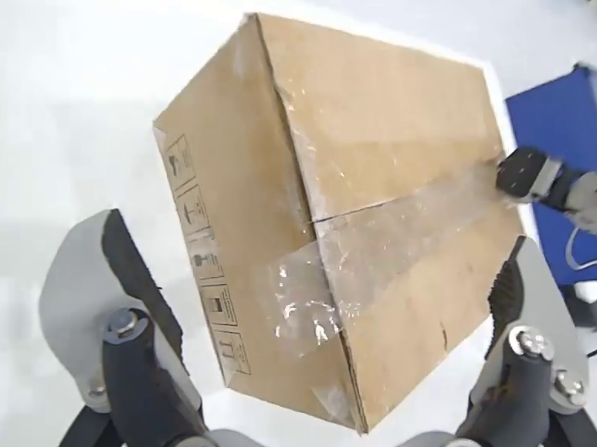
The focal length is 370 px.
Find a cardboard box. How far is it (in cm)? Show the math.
Pixel: (350, 231)
Opposite edges: (296, 22), (401, 400)
Size in the image = sqrt((401 - 296)^2 + (400 - 22)^2) = 392 px
Physical size ≈ 23.5 cm
Depth = focal length * physical size / size in the image = 370 * 23.5 / 392 = 22.2 cm
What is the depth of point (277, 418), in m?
0.337
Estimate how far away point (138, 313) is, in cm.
8.2
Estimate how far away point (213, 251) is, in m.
0.275
